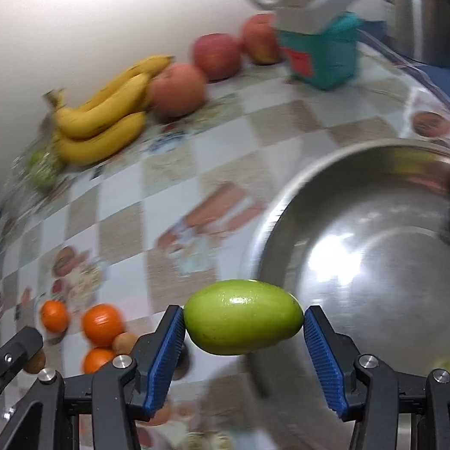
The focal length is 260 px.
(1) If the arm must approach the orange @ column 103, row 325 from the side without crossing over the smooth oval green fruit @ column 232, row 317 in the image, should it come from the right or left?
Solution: left
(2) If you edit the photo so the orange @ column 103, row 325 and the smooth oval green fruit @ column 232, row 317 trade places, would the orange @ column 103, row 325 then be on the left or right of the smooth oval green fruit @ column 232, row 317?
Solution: right
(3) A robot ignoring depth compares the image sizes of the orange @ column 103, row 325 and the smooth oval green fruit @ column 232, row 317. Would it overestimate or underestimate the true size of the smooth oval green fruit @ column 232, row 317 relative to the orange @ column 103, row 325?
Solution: overestimate
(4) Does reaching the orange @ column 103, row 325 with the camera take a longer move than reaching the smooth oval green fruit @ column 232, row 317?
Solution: yes
